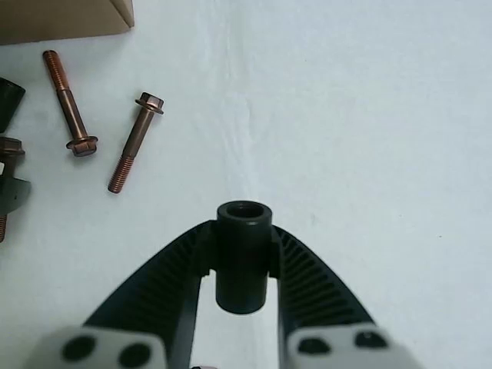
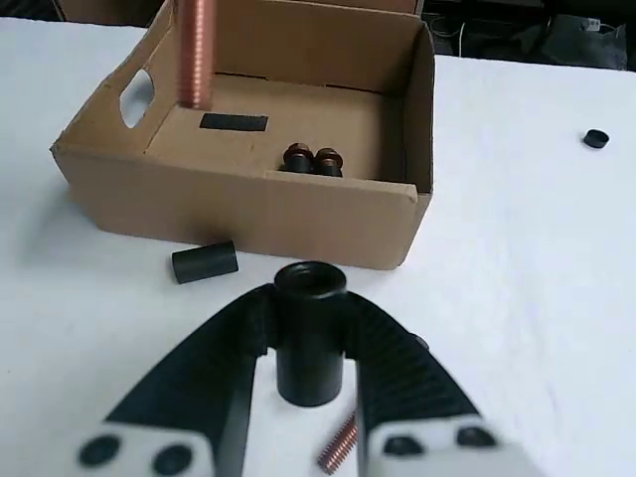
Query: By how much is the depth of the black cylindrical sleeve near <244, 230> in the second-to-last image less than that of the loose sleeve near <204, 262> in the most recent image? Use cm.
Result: 12.0 cm
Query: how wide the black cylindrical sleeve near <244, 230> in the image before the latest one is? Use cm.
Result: 1.9 cm
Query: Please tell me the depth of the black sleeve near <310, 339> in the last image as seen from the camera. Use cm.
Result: 12.3 cm
